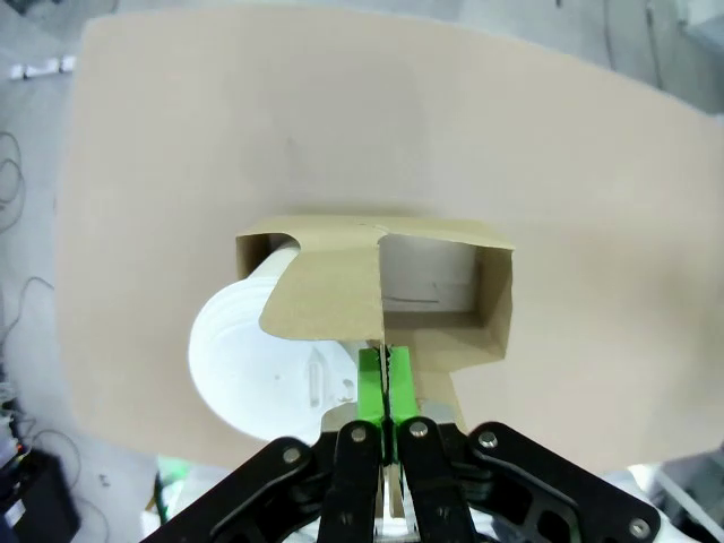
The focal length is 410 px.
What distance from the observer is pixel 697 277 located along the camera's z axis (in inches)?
18.91

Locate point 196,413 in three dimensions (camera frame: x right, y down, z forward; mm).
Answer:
(-218, 179, 491)

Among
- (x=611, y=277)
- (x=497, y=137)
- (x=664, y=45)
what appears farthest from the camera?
(x=664, y=45)

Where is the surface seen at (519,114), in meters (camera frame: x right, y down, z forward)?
(0.186, -0.192, 0.434)

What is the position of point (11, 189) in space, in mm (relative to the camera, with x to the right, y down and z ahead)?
(-1527, -384, 1291)

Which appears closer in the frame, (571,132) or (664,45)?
(571,132)

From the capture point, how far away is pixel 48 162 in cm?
127.9

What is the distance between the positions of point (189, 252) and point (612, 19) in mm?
1702

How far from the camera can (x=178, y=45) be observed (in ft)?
1.326

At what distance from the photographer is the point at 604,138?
440 mm

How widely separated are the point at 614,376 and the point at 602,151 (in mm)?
314

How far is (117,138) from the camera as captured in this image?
42.2cm

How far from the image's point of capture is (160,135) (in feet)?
1.393

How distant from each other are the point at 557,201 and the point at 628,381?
0.972ft

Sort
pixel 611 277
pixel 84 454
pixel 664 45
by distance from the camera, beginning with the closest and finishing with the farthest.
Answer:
1. pixel 611 277
2. pixel 664 45
3. pixel 84 454

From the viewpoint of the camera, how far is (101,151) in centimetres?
42.4

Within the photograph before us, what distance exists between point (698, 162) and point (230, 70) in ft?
2.164

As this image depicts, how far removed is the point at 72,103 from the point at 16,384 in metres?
1.848

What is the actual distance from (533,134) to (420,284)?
226mm

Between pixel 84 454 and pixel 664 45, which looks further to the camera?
pixel 84 454

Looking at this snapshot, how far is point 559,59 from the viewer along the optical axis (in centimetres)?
42.1

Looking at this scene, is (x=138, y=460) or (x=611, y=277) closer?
(x=611, y=277)

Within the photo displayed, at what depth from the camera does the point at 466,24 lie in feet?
3.862
